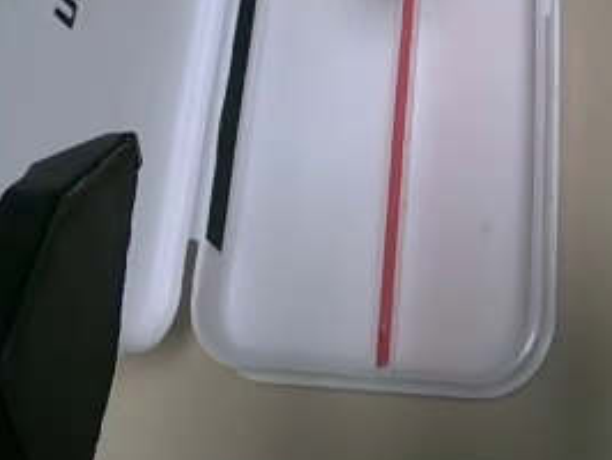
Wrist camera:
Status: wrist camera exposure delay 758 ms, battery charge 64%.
(1) Tell me how far into the scene the whole case located at x=146, y=33 sits, measured from the camera. Measure in centimetres.
Solution: ~23.2cm
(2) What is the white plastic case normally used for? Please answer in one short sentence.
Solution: It is normally used for storing and protecting items.
(3) How far into the scene is the point at x=274, y=109, counting from the camera? Measure in centimetres.
Solution: ~24.2cm
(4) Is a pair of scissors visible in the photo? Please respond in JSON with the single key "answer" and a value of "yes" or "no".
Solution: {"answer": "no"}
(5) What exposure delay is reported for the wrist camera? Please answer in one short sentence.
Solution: The reported exposure delay is 758 ms.
(6) please estimate depth for the point at x=562, y=21
Measure in centimetres.
Solution: ~22.9cm
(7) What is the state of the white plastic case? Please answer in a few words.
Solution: It is open.
(8) Compute the depth of the point at x=111, y=261 in camera coordinates. Measure in centimetres.
Solution: ~11.3cm
